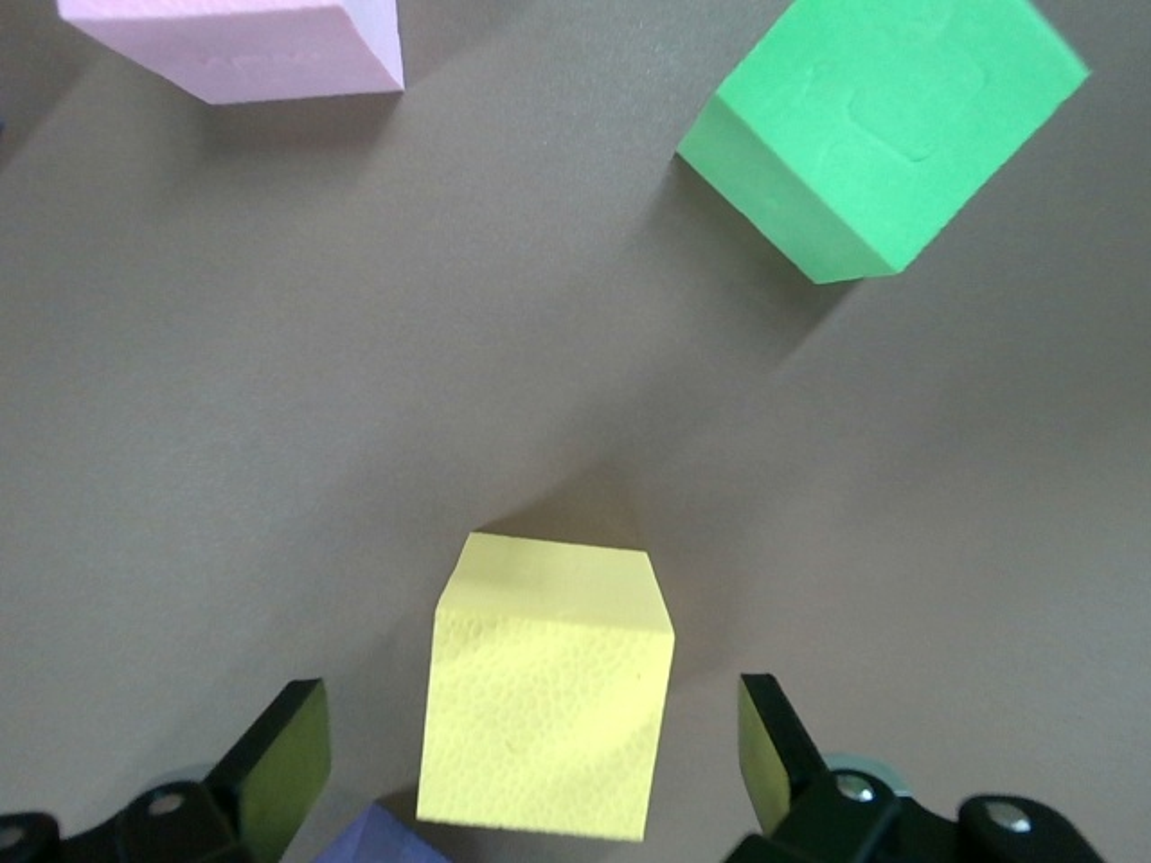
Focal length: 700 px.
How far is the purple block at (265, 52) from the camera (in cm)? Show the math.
Real span ≈ 6.9 cm
Edge pixels: (117, 52), (400, 52)
Apparent span = 400 − 117 = 283 px
Distance from the camera = focal length × real span ÷ apparent span = 700 × 6.9 ÷ 283 = 17.1 cm
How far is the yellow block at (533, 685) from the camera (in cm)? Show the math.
Real span ≈ 6.2 cm
Edge pixels: (431, 674), (665, 700)
Apparent span = √((665 − 431)² + (700 − 674)²) = 235 px
Distance from the camera = focal length × real span ÷ apparent span = 700 × 6.2 ÷ 235 = 18.5 cm
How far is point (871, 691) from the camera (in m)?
0.24
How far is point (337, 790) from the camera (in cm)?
24.8
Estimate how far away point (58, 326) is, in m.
0.22
